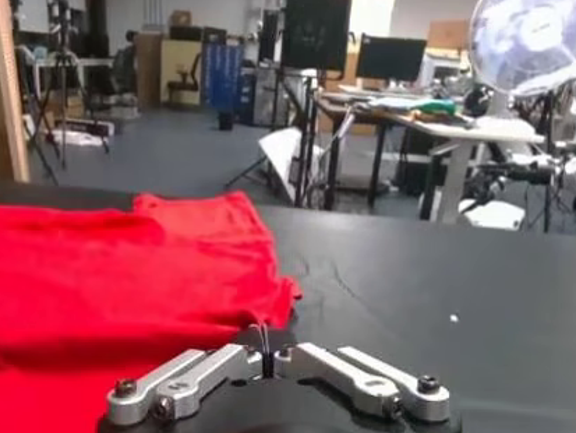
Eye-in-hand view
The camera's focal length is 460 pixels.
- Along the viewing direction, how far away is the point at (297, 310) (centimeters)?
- From the viewpoint of this photo, the point at (297, 310) is 36.4 centimeters away.
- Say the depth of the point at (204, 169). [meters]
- The point at (204, 169) lies at roughly 3.964 meters from the camera.
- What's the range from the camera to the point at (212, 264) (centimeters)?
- The point at (212, 264) sits 40.1 centimeters from the camera.
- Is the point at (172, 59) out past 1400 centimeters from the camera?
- No.
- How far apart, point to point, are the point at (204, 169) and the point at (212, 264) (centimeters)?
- The distance from the point at (204, 169) to the point at (212, 264) is 365.3 centimeters.
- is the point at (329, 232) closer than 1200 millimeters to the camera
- Yes.
